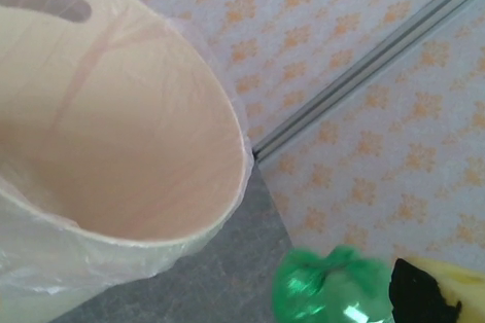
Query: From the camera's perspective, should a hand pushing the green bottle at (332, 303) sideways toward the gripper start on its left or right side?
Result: right
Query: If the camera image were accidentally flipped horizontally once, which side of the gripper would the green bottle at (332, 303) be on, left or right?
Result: left
